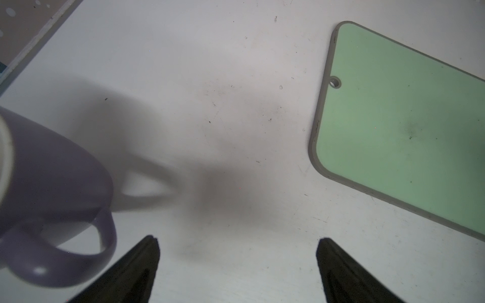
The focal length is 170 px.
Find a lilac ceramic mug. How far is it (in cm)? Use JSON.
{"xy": [56, 184], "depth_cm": 9.2}
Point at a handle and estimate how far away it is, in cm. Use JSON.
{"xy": [46, 265], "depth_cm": 6.8}
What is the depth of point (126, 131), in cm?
18.2
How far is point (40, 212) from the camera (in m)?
0.083
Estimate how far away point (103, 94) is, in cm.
18.9
